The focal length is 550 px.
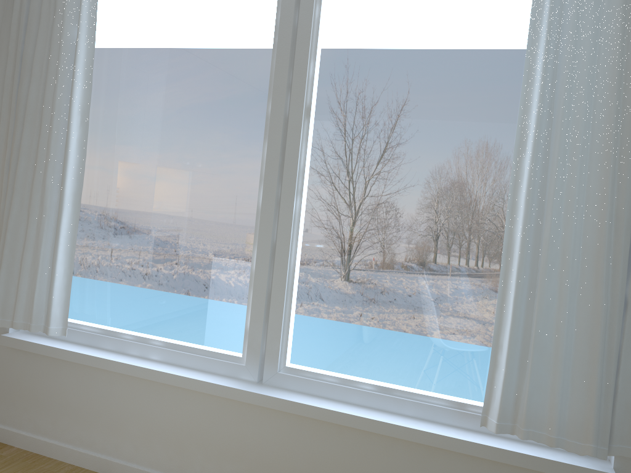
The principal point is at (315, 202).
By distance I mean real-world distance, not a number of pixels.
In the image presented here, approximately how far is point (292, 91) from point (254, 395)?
129 cm

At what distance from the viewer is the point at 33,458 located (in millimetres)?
2610

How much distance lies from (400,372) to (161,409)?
109 cm

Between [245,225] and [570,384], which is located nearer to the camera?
[570,384]

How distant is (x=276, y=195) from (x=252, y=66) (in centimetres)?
60

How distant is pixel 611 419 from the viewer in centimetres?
180

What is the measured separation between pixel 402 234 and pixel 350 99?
61 centimetres

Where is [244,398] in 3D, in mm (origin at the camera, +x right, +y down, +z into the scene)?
(-296, 817, 2271)

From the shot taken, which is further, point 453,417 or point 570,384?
point 453,417

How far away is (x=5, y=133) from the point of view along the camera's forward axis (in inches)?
107

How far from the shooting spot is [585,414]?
1.79 meters

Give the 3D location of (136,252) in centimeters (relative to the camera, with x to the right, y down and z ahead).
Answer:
(-86, 24, 263)

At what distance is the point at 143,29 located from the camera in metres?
2.66

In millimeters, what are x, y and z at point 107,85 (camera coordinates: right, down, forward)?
(-1036, -579, 2717)

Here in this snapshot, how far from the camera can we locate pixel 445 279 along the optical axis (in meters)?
2.16

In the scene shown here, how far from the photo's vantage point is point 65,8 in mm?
2595

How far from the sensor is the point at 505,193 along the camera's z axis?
2.10 meters

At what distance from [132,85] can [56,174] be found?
560mm

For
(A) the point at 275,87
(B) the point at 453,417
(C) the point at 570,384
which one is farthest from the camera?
(A) the point at 275,87

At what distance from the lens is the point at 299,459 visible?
2.24 metres

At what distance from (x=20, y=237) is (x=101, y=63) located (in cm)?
94

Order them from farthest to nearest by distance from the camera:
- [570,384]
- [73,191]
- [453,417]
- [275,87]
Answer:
[73,191] > [275,87] > [453,417] > [570,384]

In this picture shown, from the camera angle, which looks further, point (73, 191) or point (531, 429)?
point (73, 191)
